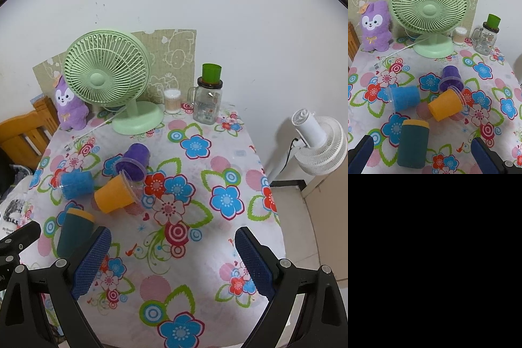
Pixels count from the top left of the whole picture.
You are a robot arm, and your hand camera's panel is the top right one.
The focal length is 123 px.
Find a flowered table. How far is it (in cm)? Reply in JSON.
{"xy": [467, 148], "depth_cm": 29.5}
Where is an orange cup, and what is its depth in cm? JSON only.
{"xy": [445, 105], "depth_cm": 29.7}
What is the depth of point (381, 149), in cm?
29.6
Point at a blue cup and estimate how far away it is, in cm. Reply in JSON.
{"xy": [405, 98], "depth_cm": 30.8}
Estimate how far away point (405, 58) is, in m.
0.46
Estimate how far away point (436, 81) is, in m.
0.40
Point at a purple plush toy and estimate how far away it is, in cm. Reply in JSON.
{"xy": [375, 26], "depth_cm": 38.7}
